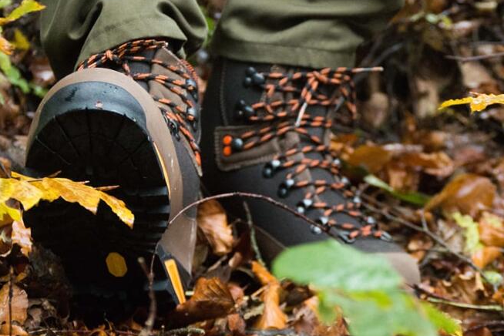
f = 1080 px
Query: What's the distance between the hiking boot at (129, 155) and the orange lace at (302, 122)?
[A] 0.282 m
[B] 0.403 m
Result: A
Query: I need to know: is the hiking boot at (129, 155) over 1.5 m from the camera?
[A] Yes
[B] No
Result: B
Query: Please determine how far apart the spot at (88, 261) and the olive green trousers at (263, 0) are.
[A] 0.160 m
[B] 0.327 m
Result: B
